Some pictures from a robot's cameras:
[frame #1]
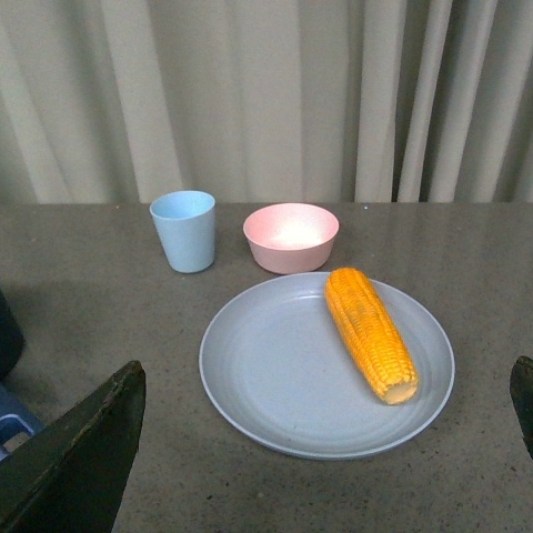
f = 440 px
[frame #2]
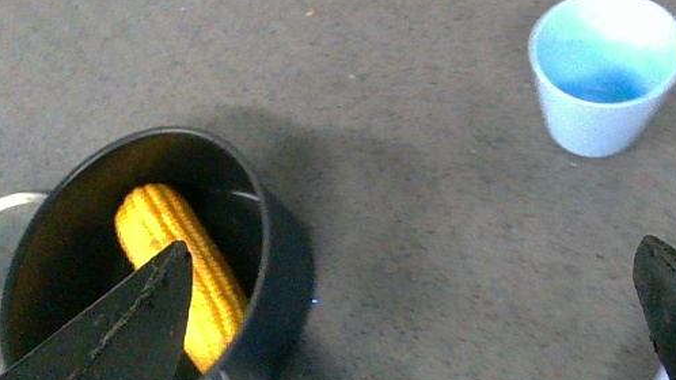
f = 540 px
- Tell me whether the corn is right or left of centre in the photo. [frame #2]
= left
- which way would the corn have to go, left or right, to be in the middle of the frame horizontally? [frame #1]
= left
